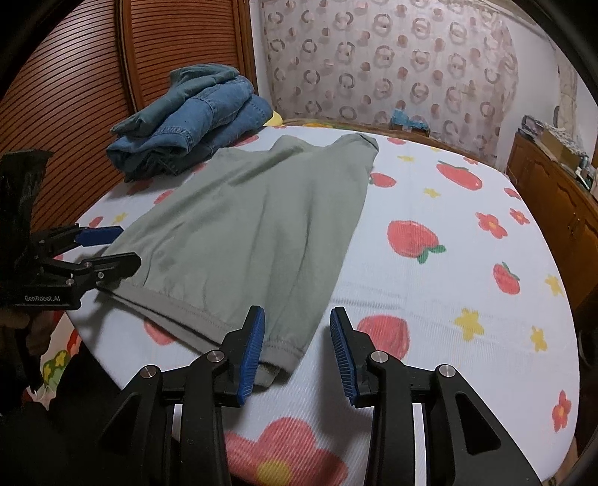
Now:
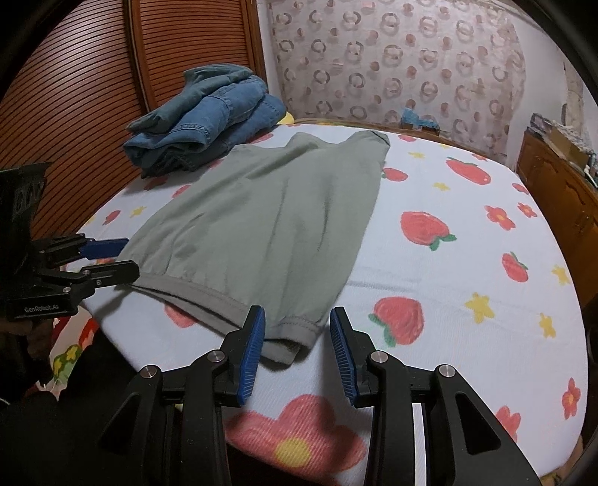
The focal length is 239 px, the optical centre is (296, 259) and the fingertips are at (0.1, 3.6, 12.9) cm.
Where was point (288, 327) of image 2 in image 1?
[267, 349]
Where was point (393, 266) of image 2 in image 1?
[379, 281]
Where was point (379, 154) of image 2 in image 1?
[367, 159]
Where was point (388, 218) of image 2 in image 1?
[375, 229]
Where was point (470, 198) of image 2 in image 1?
[461, 205]
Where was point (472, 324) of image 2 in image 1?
[461, 342]
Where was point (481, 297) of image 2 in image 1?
[471, 312]
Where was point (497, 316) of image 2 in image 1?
[487, 332]
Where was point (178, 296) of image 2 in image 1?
[157, 311]
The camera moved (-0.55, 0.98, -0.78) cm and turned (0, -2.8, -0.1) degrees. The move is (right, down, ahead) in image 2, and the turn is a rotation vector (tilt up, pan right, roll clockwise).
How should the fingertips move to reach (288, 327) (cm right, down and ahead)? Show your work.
Match in image 1: (267, 349)
Lens distortion: too large to triangulate
Depth by eye ≈ 12.6 cm
Right of the camera = (x - centre x) · depth / focal length = (288 - 296) · 12.6 / 239 = -0.4 cm
Down from the camera = (y - centre y) · depth / focal length = (327 - 259) · 12.6 / 239 = 3.6 cm
From the fingertips = (right, down, depth) - fingertips = (-0.4, 3.6, 12.6) - (0.1, 3.6, 12.9) = (-0.5, 0.0, -0.3) cm
Would the fingertips close on that exact spot? yes
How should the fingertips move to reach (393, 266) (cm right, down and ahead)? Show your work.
Match in image 1: (379, 281)
Lens distortion: small
With the camera's turn undone = (379, 281) rotated by (0, 2.8, 0.1) degrees = (392, 282)
Disparity in y = 282 - 266 = 16 px
Pixels from centre = 282 - 259 = 23 px
Depth = (focal length · move down - pixels from centre · move ahead) / disparity = (239 · 0.98 - 23 · (-0.78)) / 16 = (234.22 - (-17.94)) / 16 = 252.16 / 16 = 15.8 cm
Right of the camera ≈ 6.8 cm
Down from the camera ≈ 0.5 cm
From the fingertips = (right, down, depth) - fingertips = (6.8, 0.5, 15.8) - (0.1, 3.6, 12.9) = (6.7, -3.1, 2.9) cm
Would the fingertips close on that exact spot? no
